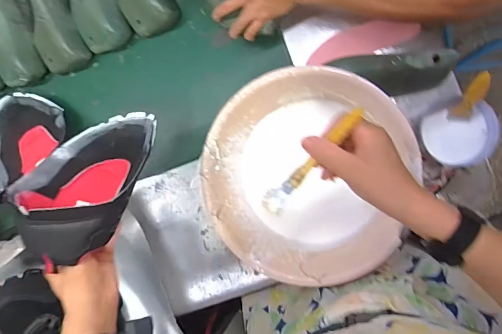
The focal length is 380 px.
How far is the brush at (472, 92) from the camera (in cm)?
53.5
